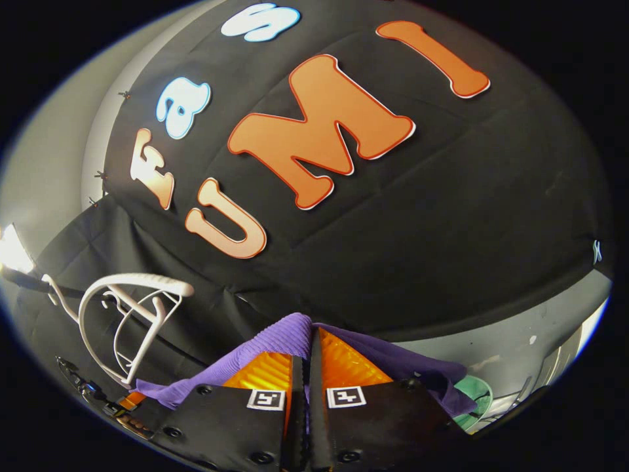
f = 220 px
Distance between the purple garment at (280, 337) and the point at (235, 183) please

Roughly 52.0 cm.

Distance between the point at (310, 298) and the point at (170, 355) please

Roughly 80.7 cm.

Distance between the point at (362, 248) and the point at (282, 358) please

Roughly 52.8 cm.

